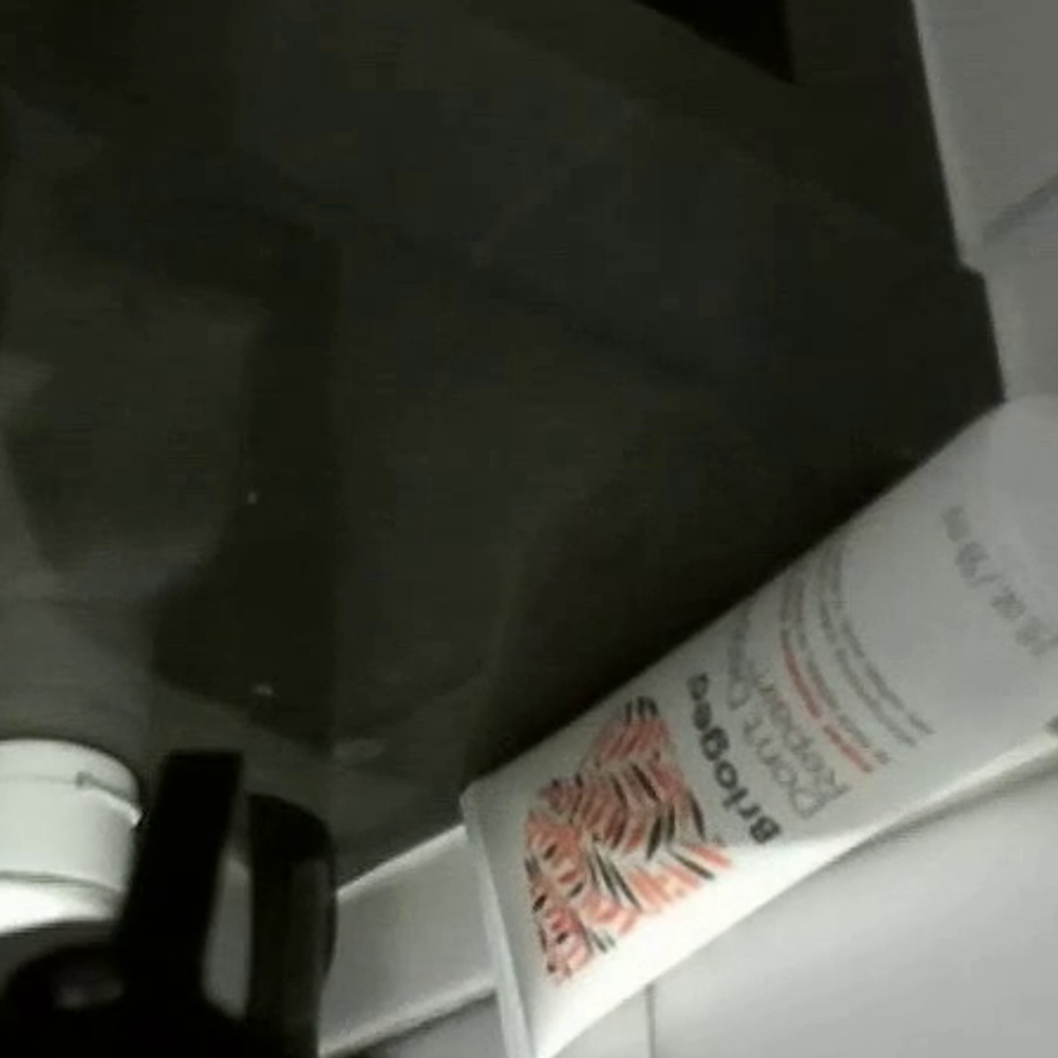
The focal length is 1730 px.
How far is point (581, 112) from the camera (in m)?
0.189
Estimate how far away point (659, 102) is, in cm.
19.9
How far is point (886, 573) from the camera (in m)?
0.179
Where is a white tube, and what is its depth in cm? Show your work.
Position in the image: (834, 720)
Opposite edges: (752, 595), (914, 820)
Apparent span = √((914 − 752)² + (820 − 595)²) = 277 px
Physical span ≈ 3.1 cm
Depth = focal length × physical span / apparent span = 1730 × 3.1 / 277 = 19.4 cm
